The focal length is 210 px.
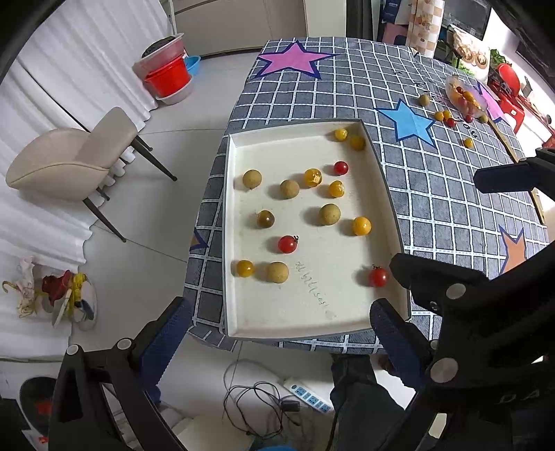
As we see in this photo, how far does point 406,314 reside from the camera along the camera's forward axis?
0.20 meters

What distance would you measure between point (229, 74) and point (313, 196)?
1633 millimetres

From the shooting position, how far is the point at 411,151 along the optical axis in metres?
0.29

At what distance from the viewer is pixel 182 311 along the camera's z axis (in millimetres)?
95

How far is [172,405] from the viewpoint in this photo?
0.70 m

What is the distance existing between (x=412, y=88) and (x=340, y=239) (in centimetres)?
41.5

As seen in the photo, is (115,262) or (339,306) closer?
(339,306)

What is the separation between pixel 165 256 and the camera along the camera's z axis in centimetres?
91.4

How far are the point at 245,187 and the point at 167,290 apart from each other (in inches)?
31.38

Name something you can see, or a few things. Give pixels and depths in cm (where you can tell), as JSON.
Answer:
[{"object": "beige chair", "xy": [69, 156]}, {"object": "white tray", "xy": [347, 322], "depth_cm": 23.1}, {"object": "clear bowl", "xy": [463, 95]}]

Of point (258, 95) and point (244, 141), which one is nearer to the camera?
point (244, 141)

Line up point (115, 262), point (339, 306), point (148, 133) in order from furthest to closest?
point (148, 133), point (115, 262), point (339, 306)

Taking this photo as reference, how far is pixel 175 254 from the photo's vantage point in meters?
0.91

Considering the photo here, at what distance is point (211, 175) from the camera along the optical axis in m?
0.32

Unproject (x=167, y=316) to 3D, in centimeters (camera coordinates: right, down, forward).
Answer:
(-5.2, 3.7, 8.5)

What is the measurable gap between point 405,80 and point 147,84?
166.6 centimetres

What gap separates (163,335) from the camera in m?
0.08

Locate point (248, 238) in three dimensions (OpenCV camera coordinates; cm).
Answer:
(-4.1, 0.2, 27.8)
